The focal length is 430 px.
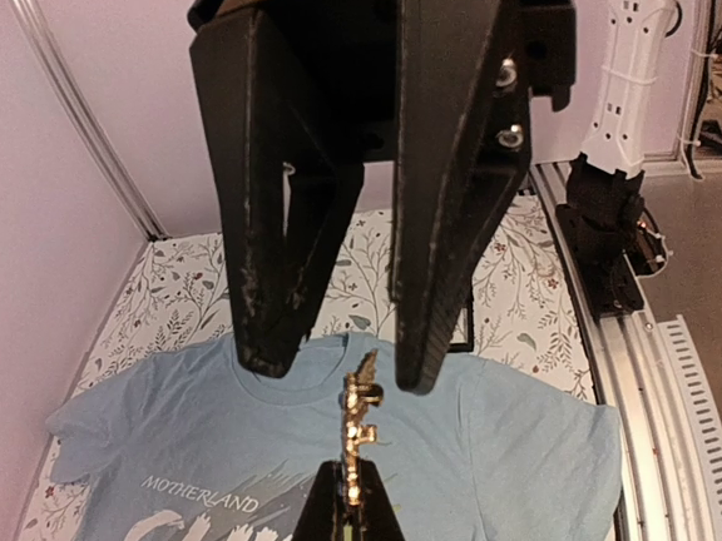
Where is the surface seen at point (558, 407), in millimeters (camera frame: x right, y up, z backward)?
(199, -138, -386)

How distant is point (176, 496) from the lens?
0.40 meters

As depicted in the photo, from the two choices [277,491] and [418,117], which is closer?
[418,117]

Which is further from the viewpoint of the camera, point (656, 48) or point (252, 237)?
point (656, 48)

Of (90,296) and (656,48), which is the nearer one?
(656,48)

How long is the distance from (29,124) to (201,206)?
0.36 m

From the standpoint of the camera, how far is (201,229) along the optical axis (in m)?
0.81

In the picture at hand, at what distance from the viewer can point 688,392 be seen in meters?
0.35

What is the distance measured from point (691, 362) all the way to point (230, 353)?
21.72 inches

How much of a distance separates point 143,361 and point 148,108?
411 mm

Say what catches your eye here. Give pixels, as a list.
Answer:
- brooch (357, 423)

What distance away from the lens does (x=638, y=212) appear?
40.4 centimetres

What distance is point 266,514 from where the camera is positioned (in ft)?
1.23

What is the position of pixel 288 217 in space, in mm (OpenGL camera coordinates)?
(-19, 14, -113)

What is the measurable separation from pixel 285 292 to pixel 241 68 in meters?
0.05

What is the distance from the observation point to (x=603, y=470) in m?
0.33

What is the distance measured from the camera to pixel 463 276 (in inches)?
3.36

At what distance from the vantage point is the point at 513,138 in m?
0.10
